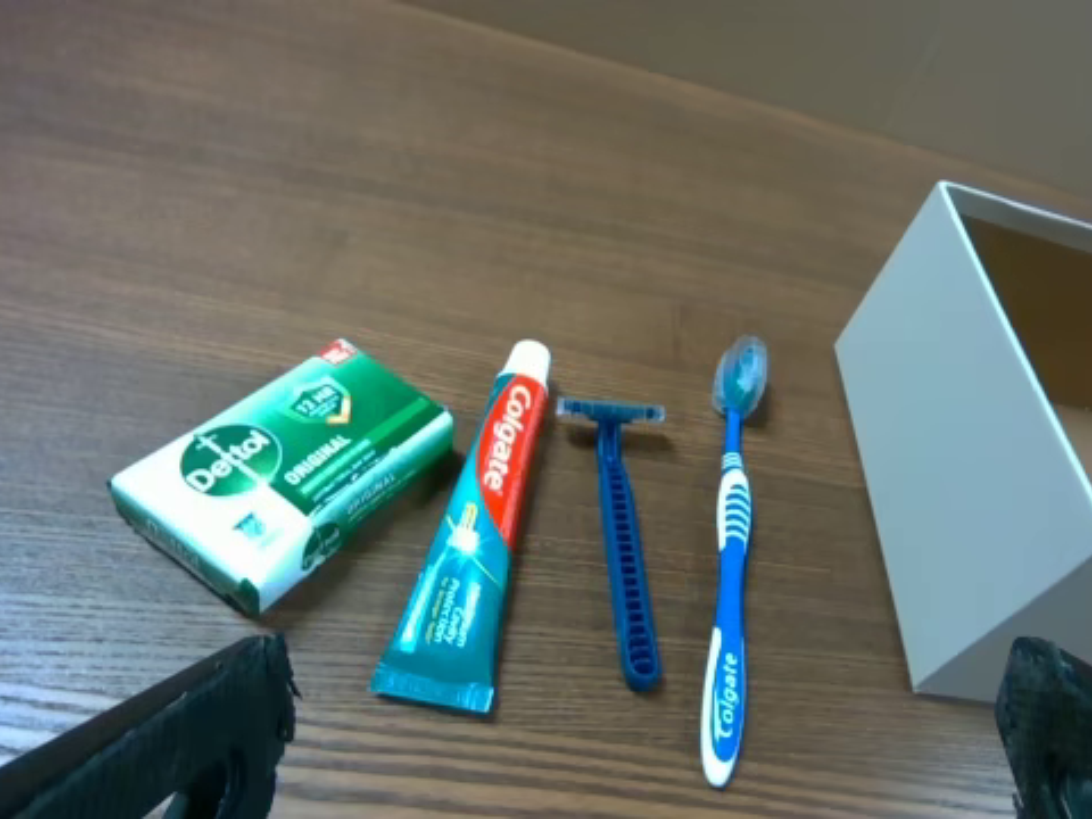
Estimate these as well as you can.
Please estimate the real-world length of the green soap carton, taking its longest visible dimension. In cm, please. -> ~8.5 cm.
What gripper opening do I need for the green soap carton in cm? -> ~5.4 cm.
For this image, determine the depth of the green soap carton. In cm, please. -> ~21.4 cm.
